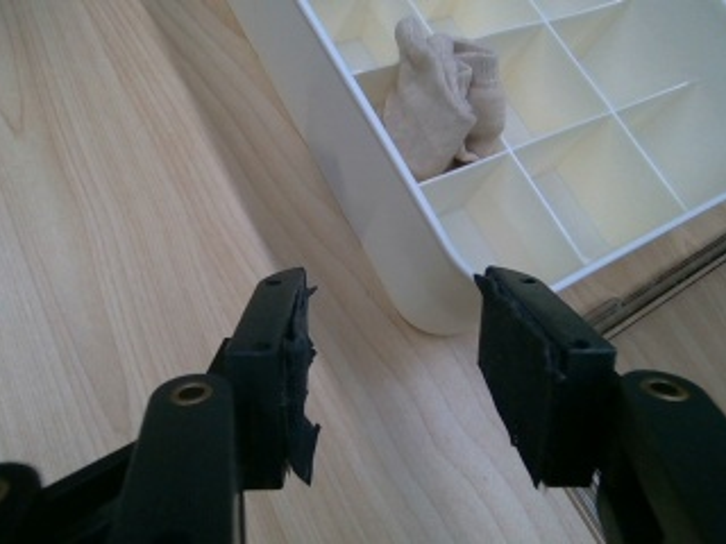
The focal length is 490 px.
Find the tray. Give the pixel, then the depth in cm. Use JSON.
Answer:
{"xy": [373, 227], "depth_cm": 20.5}

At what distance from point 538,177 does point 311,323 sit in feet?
0.483

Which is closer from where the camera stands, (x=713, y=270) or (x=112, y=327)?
(x=112, y=327)

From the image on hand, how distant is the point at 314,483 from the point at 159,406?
142 millimetres

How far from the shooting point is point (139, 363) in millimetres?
193

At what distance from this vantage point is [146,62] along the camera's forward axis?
24.3 cm

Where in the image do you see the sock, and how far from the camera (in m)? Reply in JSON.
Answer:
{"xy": [441, 96], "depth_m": 0.188}

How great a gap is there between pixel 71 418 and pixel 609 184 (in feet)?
0.848

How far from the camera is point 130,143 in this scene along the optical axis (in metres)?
0.225

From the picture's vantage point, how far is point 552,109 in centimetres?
25.8

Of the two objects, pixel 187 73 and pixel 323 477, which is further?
pixel 187 73

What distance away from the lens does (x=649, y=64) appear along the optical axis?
26.6cm

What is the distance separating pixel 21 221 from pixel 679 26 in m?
0.322

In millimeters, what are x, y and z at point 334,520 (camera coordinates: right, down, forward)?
(-11, 95, 188)

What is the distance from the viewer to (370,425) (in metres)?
0.204

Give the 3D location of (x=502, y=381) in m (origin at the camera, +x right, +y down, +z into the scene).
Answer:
(0.025, 0.020, 0.090)

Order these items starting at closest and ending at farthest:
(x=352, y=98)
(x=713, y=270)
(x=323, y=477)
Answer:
(x=352, y=98) < (x=323, y=477) < (x=713, y=270)

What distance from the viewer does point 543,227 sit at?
207mm

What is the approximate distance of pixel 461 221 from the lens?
0.800 ft
